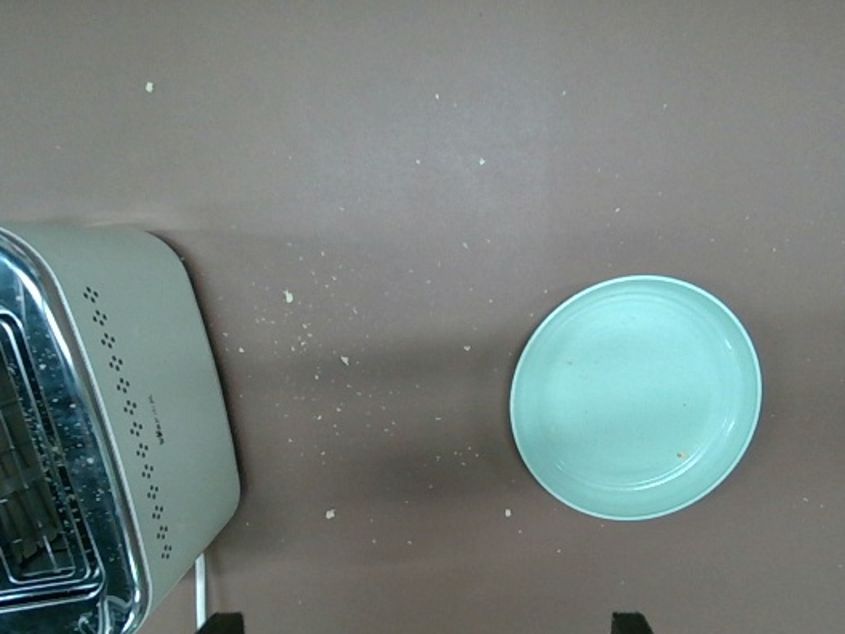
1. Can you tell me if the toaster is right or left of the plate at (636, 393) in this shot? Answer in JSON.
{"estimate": "left"}
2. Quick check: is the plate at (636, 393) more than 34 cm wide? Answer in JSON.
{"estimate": false}
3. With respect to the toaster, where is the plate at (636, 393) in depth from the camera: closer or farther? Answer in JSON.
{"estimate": "farther"}
